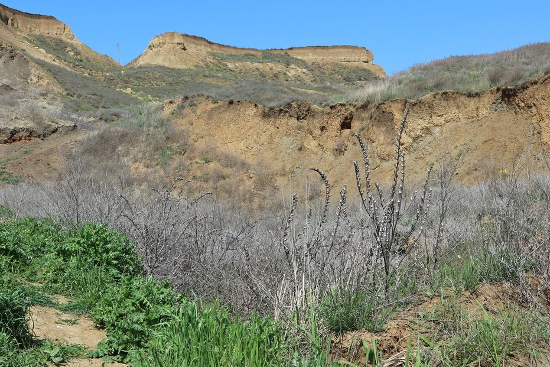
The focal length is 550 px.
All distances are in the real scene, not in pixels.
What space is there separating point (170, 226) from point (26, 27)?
6174 centimetres

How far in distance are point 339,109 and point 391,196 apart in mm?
15115

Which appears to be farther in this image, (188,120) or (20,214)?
(188,120)

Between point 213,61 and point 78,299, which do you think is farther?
point 213,61

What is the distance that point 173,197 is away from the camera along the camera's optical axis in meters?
9.43

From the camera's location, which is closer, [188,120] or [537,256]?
[537,256]

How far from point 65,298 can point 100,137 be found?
17059 mm

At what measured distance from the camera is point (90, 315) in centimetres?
564

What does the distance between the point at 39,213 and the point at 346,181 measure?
32.0 ft

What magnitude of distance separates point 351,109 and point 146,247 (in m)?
13.2

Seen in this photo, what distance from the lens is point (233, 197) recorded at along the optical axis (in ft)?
57.0

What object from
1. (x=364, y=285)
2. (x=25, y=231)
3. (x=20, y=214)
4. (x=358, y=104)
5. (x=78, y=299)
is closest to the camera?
(x=364, y=285)

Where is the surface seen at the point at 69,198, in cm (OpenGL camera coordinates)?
(-379, -29, -987)

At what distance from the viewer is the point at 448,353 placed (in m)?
3.70

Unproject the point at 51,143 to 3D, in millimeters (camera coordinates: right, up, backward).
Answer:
(-10018, 1795, -23839)

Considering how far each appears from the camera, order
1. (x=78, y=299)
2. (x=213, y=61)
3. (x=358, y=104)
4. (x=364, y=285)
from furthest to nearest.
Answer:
(x=213, y=61)
(x=358, y=104)
(x=78, y=299)
(x=364, y=285)

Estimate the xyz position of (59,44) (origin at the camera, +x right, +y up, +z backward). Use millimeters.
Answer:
(-23648, 15319, -58271)

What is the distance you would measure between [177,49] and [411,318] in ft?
218

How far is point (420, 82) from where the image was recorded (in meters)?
19.7

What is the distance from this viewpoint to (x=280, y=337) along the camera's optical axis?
12.5 feet

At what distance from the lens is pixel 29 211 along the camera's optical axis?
11571 millimetres

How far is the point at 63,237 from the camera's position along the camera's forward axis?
7.68 metres

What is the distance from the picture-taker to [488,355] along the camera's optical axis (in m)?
3.59
